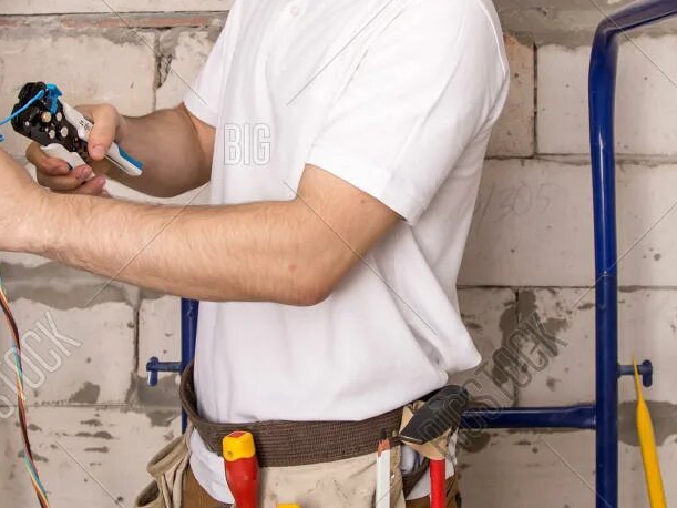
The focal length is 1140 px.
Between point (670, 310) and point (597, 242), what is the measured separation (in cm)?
38

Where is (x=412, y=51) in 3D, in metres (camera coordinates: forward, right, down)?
(1.29, 0.08, -0.23)

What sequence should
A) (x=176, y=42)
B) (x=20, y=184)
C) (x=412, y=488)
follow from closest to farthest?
(x=20, y=184)
(x=412, y=488)
(x=176, y=42)

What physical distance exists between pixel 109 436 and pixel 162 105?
61cm

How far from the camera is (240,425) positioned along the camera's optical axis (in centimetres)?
145

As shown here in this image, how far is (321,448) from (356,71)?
1.53ft

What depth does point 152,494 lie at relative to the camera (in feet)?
5.39

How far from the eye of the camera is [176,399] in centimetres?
207

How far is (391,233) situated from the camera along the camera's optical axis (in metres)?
1.40

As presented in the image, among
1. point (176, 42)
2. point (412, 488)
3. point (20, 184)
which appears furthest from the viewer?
point (176, 42)

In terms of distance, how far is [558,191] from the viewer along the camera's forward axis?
6.69ft

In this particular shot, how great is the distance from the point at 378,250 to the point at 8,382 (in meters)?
0.98

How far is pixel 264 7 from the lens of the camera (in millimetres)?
1603

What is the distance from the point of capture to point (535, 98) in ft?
6.64

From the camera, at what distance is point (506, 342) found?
204 centimetres

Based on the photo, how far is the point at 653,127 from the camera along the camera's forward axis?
203cm

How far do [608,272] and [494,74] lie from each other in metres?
0.51

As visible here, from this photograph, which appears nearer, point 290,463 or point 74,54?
point 290,463

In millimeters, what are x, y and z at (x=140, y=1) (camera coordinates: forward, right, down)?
(2034, -352, -446)

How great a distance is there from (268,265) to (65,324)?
955 mm

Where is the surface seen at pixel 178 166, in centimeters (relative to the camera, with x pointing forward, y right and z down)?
(170, -24, -13)

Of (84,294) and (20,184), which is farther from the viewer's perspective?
(84,294)

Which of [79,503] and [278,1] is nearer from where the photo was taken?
[278,1]
